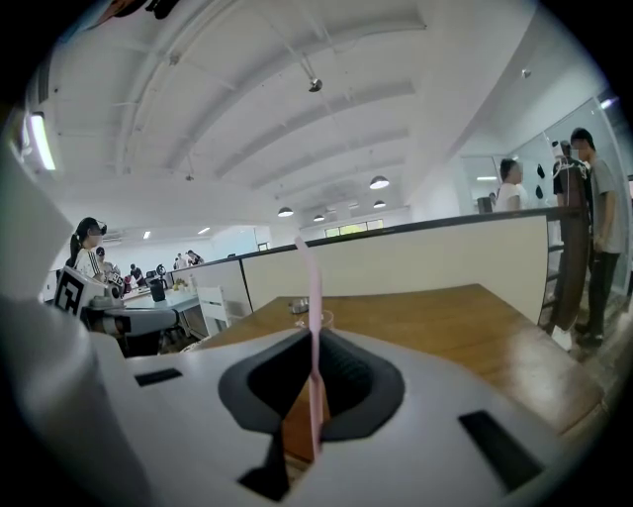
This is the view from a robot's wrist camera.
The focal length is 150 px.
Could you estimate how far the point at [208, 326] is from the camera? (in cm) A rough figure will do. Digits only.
96
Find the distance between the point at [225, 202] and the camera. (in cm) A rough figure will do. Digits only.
396
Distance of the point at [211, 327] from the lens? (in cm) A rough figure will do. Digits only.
97
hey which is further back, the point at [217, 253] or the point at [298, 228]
point at [298, 228]
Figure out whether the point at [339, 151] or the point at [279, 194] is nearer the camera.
point at [339, 151]
